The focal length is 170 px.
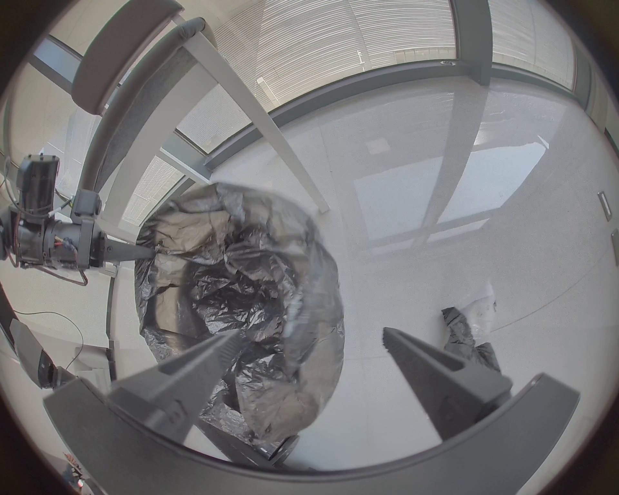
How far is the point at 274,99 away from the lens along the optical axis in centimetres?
59.9

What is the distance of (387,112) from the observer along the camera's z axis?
448 millimetres

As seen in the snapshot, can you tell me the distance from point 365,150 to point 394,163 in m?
0.101

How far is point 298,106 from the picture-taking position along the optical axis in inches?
22.85

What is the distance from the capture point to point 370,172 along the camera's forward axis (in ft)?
1.345

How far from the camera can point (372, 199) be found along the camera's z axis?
38.6 cm

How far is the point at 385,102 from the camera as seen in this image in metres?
0.465

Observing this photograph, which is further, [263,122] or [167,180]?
[167,180]

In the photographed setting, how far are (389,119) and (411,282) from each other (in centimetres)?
51.6

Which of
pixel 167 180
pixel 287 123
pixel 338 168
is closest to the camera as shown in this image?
pixel 338 168

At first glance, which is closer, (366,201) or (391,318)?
(391,318)

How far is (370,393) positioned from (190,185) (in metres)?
1.312

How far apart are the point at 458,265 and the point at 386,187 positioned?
0.800 ft

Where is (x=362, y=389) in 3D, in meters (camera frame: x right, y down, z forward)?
(0.110, 0.289, 0.266)

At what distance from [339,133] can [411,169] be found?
0.287m

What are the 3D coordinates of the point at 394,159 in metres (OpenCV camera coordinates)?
(0.233, -0.238, 0.389)

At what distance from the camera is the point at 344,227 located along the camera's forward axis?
39.7 cm

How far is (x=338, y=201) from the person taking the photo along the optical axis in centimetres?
42.6

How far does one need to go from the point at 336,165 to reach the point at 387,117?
26.5cm

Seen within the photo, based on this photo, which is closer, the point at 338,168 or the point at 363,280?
the point at 363,280

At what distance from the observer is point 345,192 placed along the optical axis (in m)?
0.425

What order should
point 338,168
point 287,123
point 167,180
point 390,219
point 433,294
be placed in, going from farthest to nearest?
1. point 167,180
2. point 287,123
3. point 338,168
4. point 390,219
5. point 433,294

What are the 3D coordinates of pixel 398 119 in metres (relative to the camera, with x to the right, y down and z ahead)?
(0.294, -0.419, 0.421)
